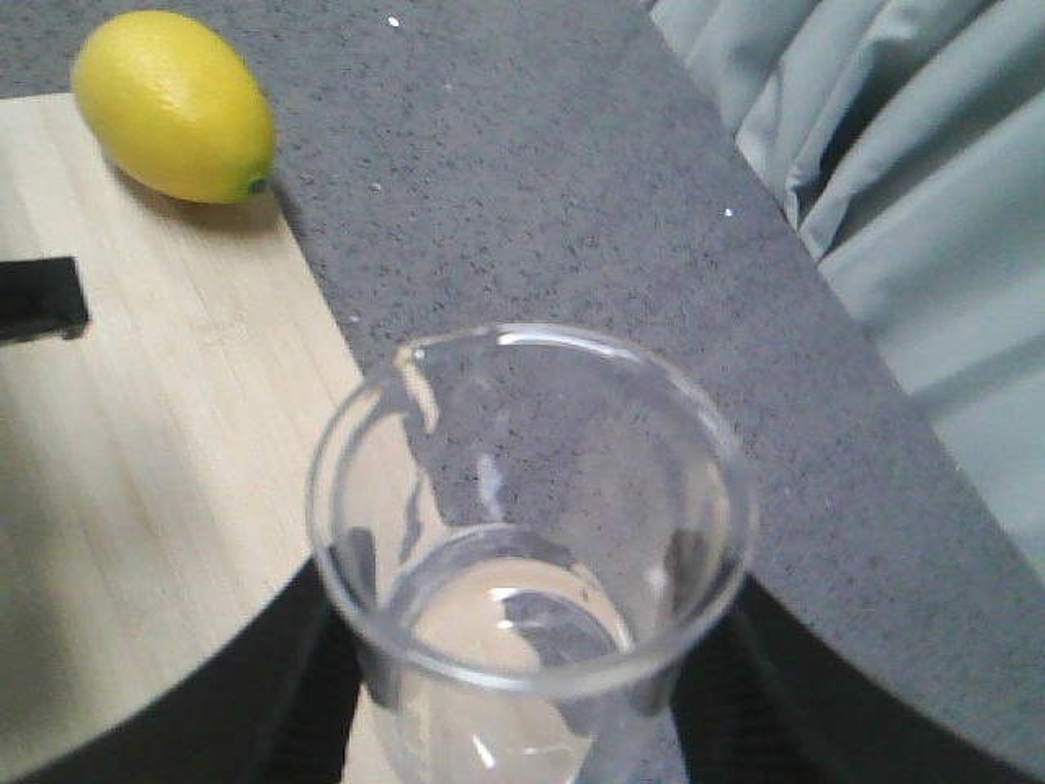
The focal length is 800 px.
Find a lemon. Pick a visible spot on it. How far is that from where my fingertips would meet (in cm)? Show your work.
Where the fingertips would meet: pixel (533, 592), depth ≈ 11.7 cm
Lemon: pixel (172, 105), depth ≈ 30.0 cm
Ahead = object depth − fingertip depth = 30.0 − 11.7 = 18.3 cm
Right of the fingertips ≈ -13.3 cm
Down from the fingertips ≈ -13.2 cm
Straight-line distance = √(ahead² + right² + down²) = √(18.3² + (-13.3)² + (-13.2)²) = 26.2 cm
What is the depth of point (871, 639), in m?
0.413
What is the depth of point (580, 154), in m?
0.494
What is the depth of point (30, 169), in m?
0.328
